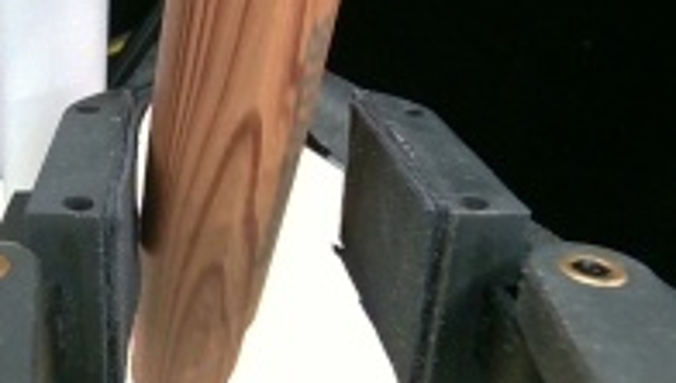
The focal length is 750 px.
How far does the point at (557, 8) sit from the point at (281, 370) (centimeters)?
97.5cm
How far does the point at (308, 191) sit from the point at (43, 22) (centimeters)?
51.3cm
How far does the point at (250, 367) sit from the point at (567, 270) (centimeters)?
42.4cm
I need to know which is nearer the camera, the point at (567, 270) or the point at (43, 22).
the point at (567, 270)
distance camera the point at (557, 8)
Report lengths in centimeters.
128.4cm
Camera distance of the point at (250, 367) (centimeters)?
48.4cm
Given the point at (281, 370) and the point at (308, 191), return the one closer to the camera.
the point at (281, 370)
